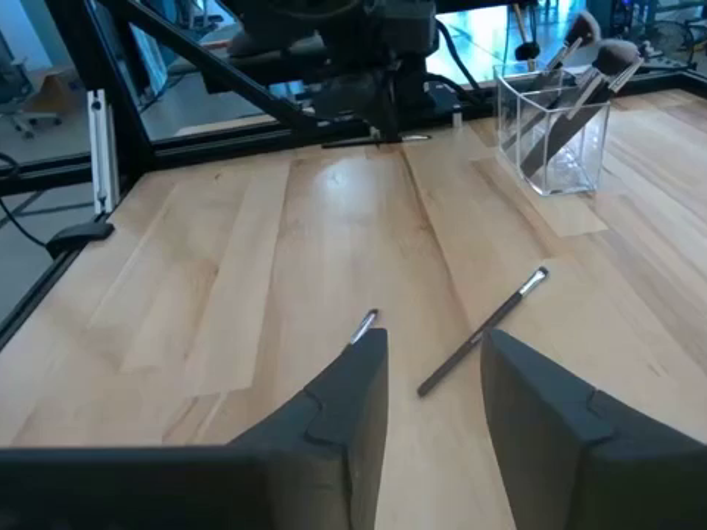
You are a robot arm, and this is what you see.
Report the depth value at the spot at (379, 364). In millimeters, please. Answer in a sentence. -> The distance from the camera to the spot at (379, 364) is 84 mm.
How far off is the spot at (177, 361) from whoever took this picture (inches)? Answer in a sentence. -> The spot at (177, 361) has a depth from the camera of 12.7 in.
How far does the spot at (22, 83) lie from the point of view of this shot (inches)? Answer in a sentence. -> From the viewpoint of this photo, the spot at (22, 83) is 149.0 in away.
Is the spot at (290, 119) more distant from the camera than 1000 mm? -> No
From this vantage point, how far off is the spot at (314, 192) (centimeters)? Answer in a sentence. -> The spot at (314, 192) sits 50.7 cm from the camera.
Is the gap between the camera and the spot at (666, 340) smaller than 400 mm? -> Yes
